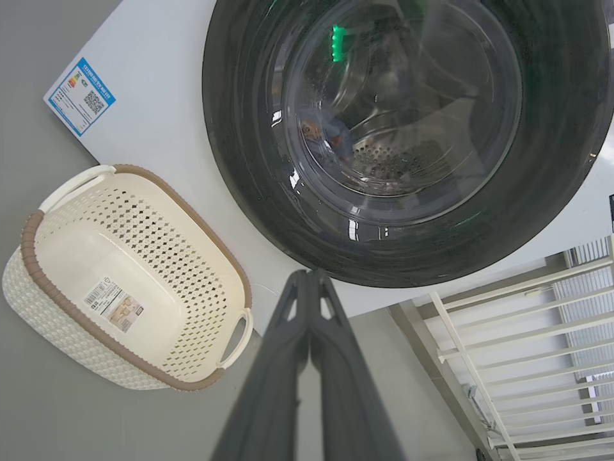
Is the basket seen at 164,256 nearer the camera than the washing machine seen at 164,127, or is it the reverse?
The washing machine is nearer.
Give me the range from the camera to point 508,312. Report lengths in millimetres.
Close to 1569 millimetres.
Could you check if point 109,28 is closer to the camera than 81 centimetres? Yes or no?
Yes.
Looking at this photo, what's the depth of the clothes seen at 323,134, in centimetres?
Approximately 44.8 centimetres.
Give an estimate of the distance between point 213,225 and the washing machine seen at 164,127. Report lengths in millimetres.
~170 millimetres
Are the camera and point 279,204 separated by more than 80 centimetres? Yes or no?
No.
